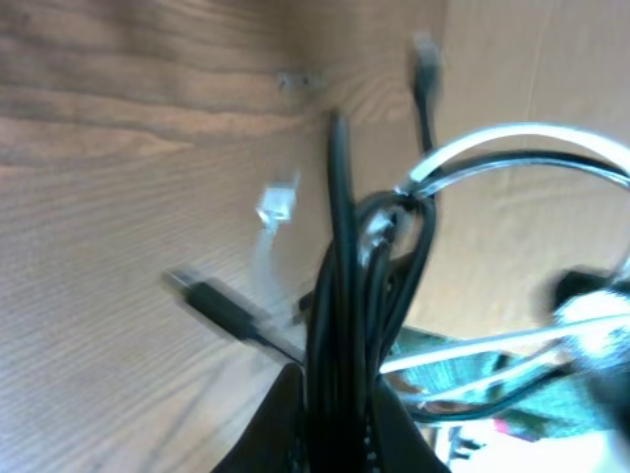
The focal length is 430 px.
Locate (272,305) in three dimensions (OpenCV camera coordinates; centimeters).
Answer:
(-4.0, 6.6, 41.0)

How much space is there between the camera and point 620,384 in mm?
154

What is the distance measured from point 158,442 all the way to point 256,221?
179 millimetres

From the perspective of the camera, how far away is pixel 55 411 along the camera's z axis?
230 mm

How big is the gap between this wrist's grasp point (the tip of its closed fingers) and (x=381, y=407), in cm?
2.7

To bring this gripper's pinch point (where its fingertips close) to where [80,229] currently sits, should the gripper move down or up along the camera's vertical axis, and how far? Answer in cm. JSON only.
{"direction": "up", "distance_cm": 3.8}

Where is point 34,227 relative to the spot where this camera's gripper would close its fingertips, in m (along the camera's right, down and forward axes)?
(-0.133, -0.038, 0.106)

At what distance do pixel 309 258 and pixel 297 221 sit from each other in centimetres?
5.6

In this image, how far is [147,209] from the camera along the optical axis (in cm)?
25.7

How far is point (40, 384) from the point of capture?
219 millimetres

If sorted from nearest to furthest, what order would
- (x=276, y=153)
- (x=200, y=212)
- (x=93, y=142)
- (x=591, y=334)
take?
(x=591, y=334) < (x=93, y=142) < (x=200, y=212) < (x=276, y=153)

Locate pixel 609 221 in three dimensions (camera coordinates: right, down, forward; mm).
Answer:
(522, -27, 728)

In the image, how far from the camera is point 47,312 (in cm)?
21.5

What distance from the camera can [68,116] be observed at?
20.5cm

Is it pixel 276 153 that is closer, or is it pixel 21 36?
pixel 21 36

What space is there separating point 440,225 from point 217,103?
679mm

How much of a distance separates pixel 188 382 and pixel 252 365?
8.7 cm

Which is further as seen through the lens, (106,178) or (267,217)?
(267,217)

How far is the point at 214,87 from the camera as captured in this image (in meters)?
0.285

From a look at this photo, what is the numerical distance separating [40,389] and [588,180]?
82.1 cm

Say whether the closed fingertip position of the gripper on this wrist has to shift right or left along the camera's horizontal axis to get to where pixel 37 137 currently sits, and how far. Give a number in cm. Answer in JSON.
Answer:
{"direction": "left", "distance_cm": 12.7}

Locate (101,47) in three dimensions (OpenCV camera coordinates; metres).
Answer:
(-0.104, -0.092, 0.212)

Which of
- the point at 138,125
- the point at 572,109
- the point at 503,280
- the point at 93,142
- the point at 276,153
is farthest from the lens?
the point at 503,280

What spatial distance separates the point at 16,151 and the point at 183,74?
0.106m

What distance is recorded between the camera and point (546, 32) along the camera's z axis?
0.696m

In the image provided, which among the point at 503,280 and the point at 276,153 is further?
the point at 503,280

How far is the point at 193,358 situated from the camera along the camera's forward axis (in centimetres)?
32.2
